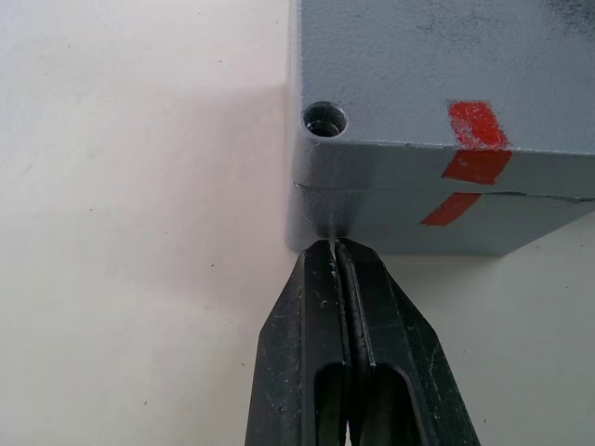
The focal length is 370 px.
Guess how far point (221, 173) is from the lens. 13cm
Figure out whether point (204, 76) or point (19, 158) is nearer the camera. Point (19, 158)
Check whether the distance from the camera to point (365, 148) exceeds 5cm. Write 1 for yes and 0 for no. 1
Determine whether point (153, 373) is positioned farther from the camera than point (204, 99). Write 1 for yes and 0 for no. 0
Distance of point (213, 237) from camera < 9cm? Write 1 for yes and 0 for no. 0
